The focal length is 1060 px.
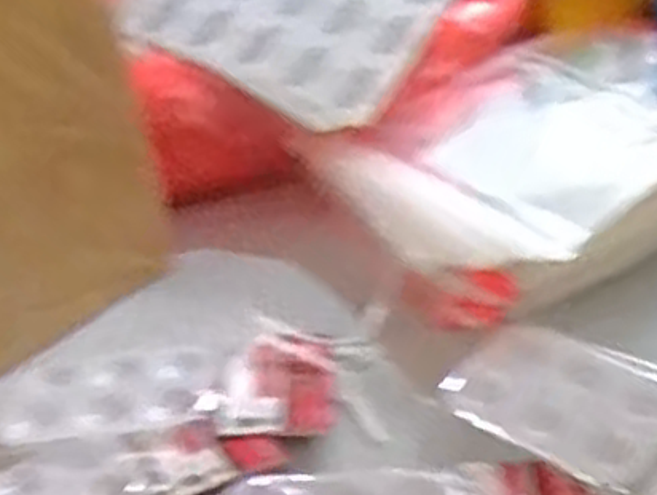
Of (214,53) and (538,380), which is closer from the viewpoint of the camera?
(538,380)

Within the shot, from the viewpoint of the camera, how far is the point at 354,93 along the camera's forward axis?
0.735 meters

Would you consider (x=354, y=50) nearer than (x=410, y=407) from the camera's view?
No

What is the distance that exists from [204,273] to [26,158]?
0.466 feet

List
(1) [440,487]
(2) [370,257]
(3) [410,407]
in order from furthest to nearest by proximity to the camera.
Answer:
(2) [370,257] > (3) [410,407] > (1) [440,487]

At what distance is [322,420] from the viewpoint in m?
0.612

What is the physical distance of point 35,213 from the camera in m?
0.676

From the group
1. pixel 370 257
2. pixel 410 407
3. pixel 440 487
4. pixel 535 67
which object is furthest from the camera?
pixel 535 67

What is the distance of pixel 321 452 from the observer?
59.1 cm

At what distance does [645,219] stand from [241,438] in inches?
11.44

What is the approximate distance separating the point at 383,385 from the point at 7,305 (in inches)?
10.14

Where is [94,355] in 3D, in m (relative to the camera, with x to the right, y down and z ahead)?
(-0.147, 0.068, 0.675)

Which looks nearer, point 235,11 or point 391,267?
point 391,267

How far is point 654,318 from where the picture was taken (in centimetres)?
69.6

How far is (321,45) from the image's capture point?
78.0cm

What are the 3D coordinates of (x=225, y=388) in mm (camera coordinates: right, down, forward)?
(-61, 84, 636)

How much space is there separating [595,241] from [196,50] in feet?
1.025

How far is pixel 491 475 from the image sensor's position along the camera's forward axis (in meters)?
0.568

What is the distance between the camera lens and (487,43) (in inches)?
32.62

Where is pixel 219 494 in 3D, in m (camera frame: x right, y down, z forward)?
(-0.058, 0.132, 0.567)

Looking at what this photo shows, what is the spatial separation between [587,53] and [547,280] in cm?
31.6

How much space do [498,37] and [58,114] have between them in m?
0.364

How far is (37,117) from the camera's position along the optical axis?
63.9 centimetres
